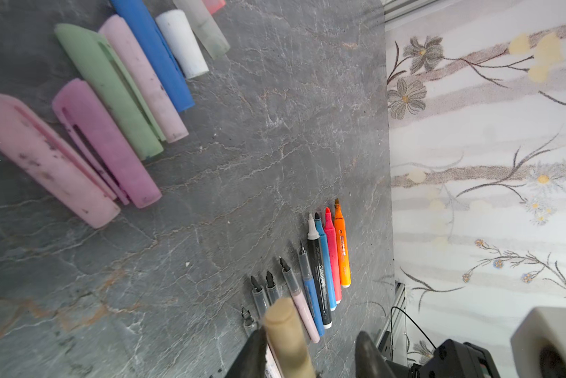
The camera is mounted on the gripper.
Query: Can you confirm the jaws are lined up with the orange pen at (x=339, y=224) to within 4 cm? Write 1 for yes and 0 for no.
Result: 0
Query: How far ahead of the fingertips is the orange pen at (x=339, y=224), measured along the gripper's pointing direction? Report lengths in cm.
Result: Around 21.5 cm.
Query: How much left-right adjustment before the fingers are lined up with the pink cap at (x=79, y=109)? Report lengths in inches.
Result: 4.0 in to the left.
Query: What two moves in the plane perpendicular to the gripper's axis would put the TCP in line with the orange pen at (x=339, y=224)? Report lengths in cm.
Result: 4.2 cm to the right, 7.8 cm down.
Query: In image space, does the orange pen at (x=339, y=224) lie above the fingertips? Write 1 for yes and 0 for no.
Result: 1.
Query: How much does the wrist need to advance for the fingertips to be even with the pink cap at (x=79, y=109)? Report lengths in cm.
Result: Around 4.8 cm.
